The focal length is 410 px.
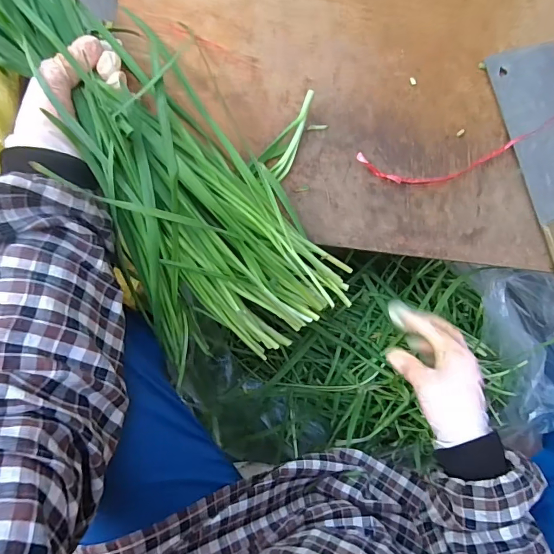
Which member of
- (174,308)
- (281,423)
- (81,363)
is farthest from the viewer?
(281,423)

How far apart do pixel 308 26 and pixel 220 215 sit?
0.792ft

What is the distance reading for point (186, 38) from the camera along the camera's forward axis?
42.0 cm

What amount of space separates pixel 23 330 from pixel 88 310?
0.047m

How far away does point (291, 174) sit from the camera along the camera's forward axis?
42.3 cm

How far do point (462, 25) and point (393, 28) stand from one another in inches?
3.27

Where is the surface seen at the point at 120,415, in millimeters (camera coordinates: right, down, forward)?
(-119, 107, 323)

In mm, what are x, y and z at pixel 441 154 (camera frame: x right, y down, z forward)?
(181, -133, 433)

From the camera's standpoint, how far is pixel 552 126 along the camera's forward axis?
0.438m

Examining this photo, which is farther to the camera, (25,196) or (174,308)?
(174,308)

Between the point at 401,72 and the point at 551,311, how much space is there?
1.110ft

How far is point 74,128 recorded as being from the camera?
346 millimetres

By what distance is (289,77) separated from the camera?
429 millimetres

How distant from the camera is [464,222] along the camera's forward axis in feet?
1.410

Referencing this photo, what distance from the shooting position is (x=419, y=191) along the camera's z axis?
42.9cm

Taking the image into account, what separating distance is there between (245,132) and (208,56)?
0.278 feet

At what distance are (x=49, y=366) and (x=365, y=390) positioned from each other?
370 millimetres

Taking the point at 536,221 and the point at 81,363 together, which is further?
the point at 536,221

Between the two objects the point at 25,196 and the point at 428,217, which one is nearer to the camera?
the point at 25,196

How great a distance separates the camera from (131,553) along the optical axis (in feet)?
1.126

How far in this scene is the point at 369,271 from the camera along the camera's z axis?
0.540m

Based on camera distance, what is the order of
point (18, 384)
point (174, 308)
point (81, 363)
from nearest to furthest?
point (18, 384)
point (81, 363)
point (174, 308)

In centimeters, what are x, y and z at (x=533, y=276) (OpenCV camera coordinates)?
(30.7, -0.1, 46.3)
